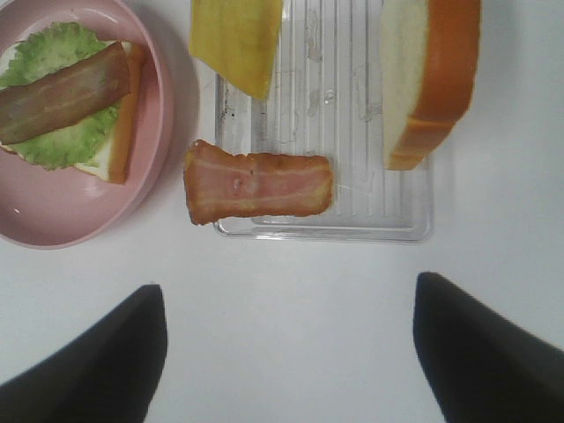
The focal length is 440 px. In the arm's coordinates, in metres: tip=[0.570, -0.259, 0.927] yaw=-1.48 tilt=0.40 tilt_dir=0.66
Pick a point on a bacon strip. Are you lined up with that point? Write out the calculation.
Bacon strip: pixel (261, 184)
Spot straight below the gripper: (336, 232)
Error right in the picture ~ -0.051 m
Error up in the picture ~ 0.034 m
Picture right, in the arm's axes = (cos(yaw), sin(yaw)) = (cos(-1.48), sin(-1.48)) = (0.091, -0.996)
Picture up, in the arm's axes = (-sin(yaw), cos(yaw)) = (0.996, 0.091)
Move = error right * picture right + error up * picture up = -0.051 * (0.091, -0.996) + 0.034 * (0.996, 0.091) = (0.029, 0.054) m
Goal = tip + move = (0.570, -0.259) + (0.029, 0.054) = (0.599, -0.205) m
Distance to move = sqrt(0.029**2 + 0.054**2) = 0.061 m
Lined up (within 0.02 m)? 0.061 >= 0.02, so no
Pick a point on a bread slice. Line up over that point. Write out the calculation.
Bread slice: pixel (429, 40)
Spot straight below the gripper: (336, 232)
Error right in the picture ~ 0.045 m
Error up in the picture ~ 0.091 m
Picture right, in the arm's axes = (cos(yaw), sin(yaw)) = (cos(-1.48), sin(-1.48)) = (0.091, -0.996)
Picture up, in the arm's axes = (-sin(yaw), cos(yaw)) = (0.996, 0.091)
Move = error right * picture right + error up * picture up = 0.045 * (0.091, -0.996) + 0.091 * (0.996, 0.091) = (0.095, -0.037) m
Goal = tip + move = (0.570, -0.259) + (0.095, -0.037) = (0.665, -0.296) m
Distance to move = sqrt(0.095**2 + (-0.037)**2) = 0.102 m
Lined up already (within 0.02 m)? 0.102 >= 0.02, so no
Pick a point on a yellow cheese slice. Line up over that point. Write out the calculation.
Yellow cheese slice: pixel (233, 33)
Spot straight below the gripper: (336, 232)
Error right in the picture ~ -0.063 m
Error up in the picture ~ 0.129 m
Picture right, in the arm's axes = (cos(yaw), sin(yaw)) = (cos(-1.48), sin(-1.48)) = (0.091, -0.996)
Picture up, in the arm's axes = (-sin(yaw), cos(yaw)) = (0.996, 0.091)
Move = error right * picture right + error up * picture up = -0.063 * (0.091, -0.996) + 0.129 * (0.996, 0.091) = (0.123, 0.074) m
Goal = tip + move = (0.570, -0.259) + (0.123, 0.074) = (0.693, -0.185) m
Distance to move = sqrt(0.123**2 + 0.074**2) = 0.144 m
Lined up already (within 0.02 m)? 0.144 >= 0.02, so no
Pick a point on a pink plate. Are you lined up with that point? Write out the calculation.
Pink plate: pixel (55, 209)
Spot straight below the gripper: (336, 232)
Error right in the picture ~ -0.233 m
Error up in the picture ~ 0.012 m
Picture right, in the arm's axes = (cos(yaw), sin(yaw)) = (cos(-1.48), sin(-1.48)) = (0.091, -0.996)
Picture up, in the arm's axes = (-sin(yaw), cos(yaw)) = (0.996, 0.091)
Move = error right * picture right + error up * picture up = -0.233 * (0.091, -0.996) + 0.012 * (0.996, 0.091) = (-0.009, 0.233) m
Goal = tip + move = (0.570, -0.259) + (-0.009, 0.233) = (0.561, -0.026) m
Distance to move = sqrt((-0.009)**2 + 0.233**2) = 0.233 m
Lined up (within 0.02 m)? 0.233 >= 0.02, so no
